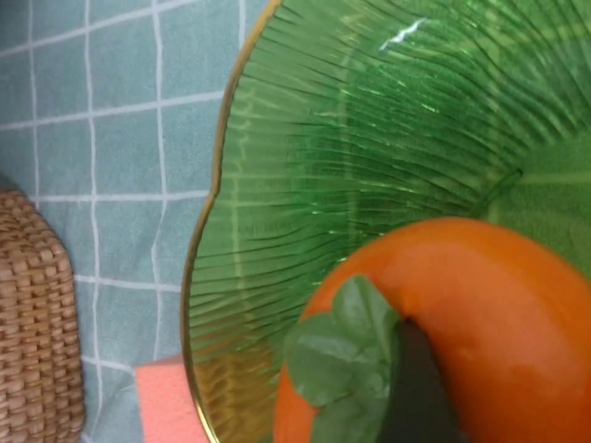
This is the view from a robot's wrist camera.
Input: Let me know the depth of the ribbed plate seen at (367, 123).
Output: Approximately 17.6 centimeters.
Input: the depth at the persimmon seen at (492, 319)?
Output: Approximately 9.7 centimeters.
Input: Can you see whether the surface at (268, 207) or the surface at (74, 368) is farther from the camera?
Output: The surface at (74, 368).
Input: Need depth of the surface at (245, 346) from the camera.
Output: Approximately 18.9 centimeters.
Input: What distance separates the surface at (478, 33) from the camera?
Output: Approximately 15.3 centimeters.
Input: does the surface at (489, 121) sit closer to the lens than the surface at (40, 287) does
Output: Yes.
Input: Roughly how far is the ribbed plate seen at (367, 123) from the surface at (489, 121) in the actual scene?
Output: Approximately 3.6 centimeters.
